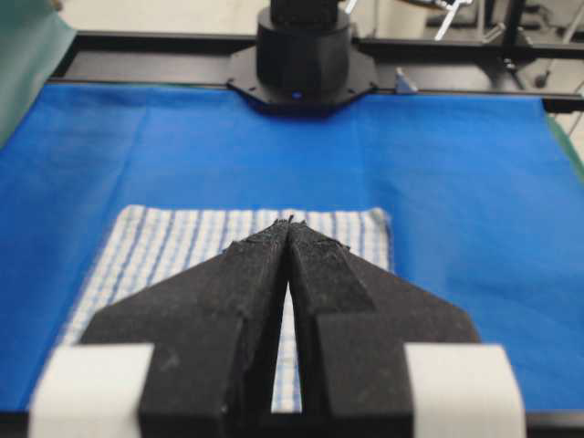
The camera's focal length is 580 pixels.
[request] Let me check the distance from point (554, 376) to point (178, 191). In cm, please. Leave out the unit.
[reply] 51.5
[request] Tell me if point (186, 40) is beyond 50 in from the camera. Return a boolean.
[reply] false
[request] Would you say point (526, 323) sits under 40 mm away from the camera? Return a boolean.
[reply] false
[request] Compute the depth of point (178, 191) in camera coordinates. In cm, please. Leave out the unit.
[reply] 58.0
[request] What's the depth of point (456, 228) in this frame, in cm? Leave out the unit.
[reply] 52.7
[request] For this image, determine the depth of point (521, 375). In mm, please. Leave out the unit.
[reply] 126
